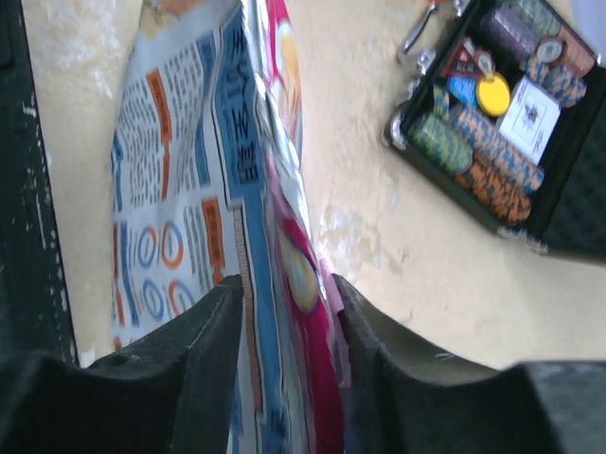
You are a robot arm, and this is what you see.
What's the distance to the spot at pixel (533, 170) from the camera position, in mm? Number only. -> 493
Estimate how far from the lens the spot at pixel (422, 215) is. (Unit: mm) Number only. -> 488
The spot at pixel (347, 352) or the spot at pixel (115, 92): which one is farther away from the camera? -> spot at pixel (115, 92)
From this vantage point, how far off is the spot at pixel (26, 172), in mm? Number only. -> 344
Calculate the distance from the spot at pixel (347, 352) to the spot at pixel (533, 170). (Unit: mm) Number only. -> 479
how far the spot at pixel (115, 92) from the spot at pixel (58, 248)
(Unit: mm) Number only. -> 153
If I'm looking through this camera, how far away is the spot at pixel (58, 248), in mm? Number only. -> 349
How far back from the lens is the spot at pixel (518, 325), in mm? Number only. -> 526
